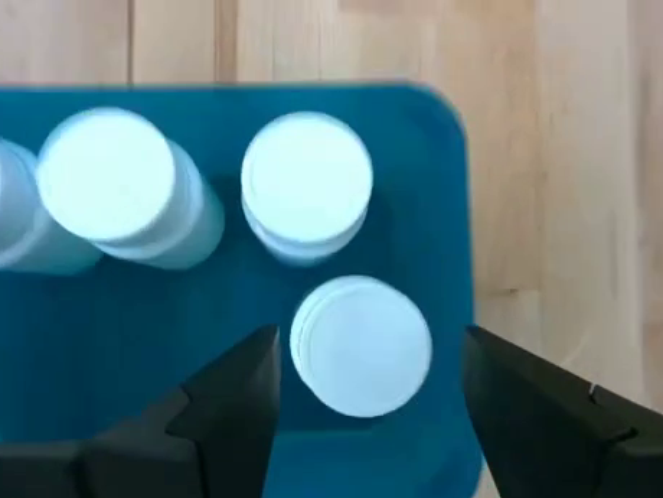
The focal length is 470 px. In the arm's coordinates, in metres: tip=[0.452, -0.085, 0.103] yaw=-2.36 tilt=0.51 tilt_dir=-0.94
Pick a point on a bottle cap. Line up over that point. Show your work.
Bottle cap: at (362, 347)
Where the gripper would land: (362, 345)
Offset right in the image ≈ 0.001 m
Offset up in the image ≈ -0.001 m
Image right, in the arm's axes = (cos(yaw), sin(yaw)) = (cos(-2.36), sin(-2.36)) = (-0.710, -0.704)
Image up, in the arm's axes = (-sin(yaw), cos(yaw)) = (0.704, -0.710)
Move = offset right · image right + offset up · image up = 0.001 · (-0.710, -0.704) + (-0.001) · (0.704, -0.710) = (-0.001, 0.000) m
New position = tip + move = (0.452, -0.085) + (-0.001, 0.000) = (0.451, -0.085) m
Distance to move = √((-0.001)² + 0.000²) = 0.001 m
Lined up to begin with (within 0.02 m)? 0.001 < 0.02, so yes
